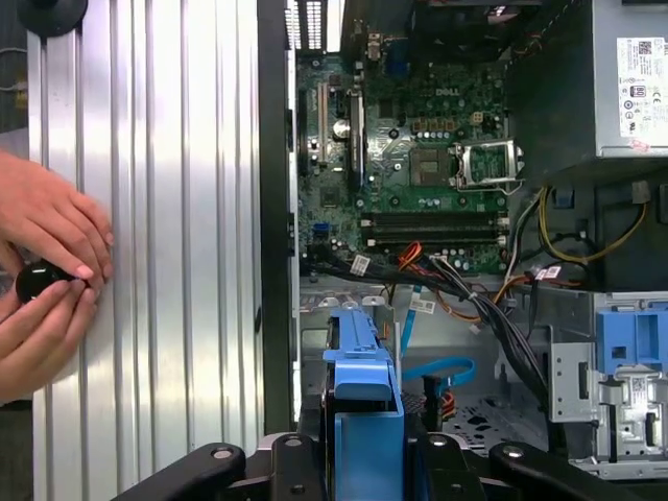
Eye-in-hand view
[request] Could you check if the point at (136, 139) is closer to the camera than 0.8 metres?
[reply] Yes
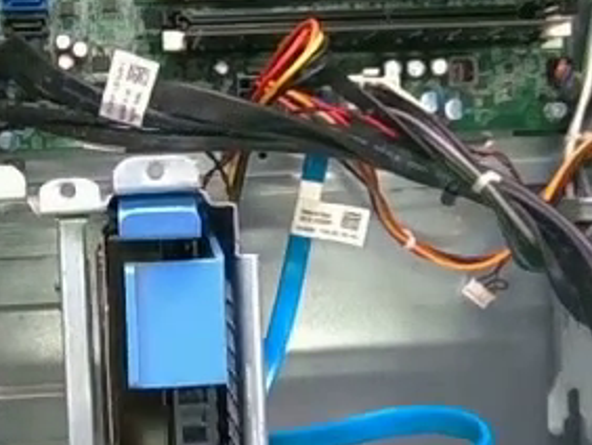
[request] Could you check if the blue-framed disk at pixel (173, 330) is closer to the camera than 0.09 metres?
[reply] No
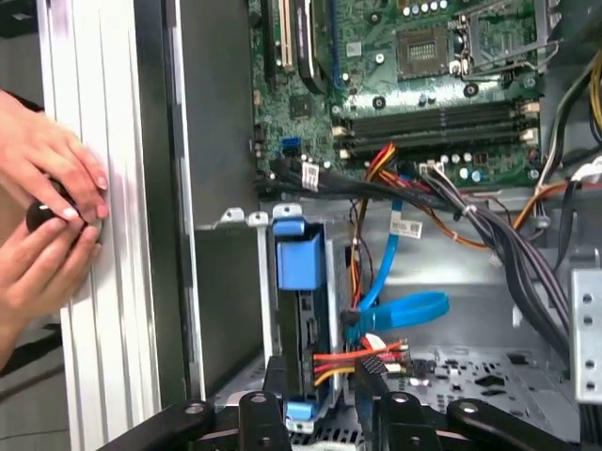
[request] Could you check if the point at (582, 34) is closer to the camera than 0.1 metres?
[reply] No
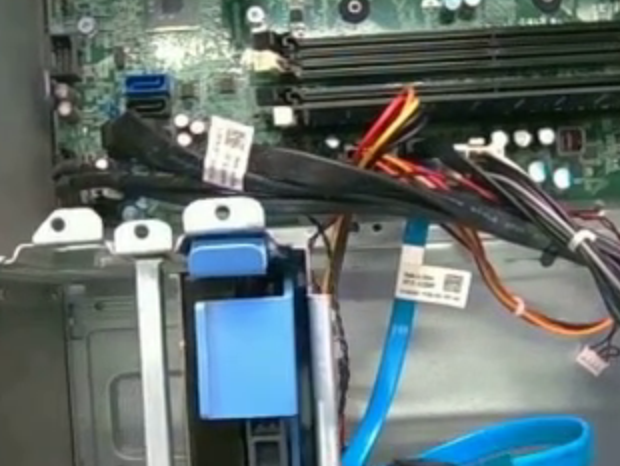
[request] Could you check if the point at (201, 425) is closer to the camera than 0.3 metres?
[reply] Yes
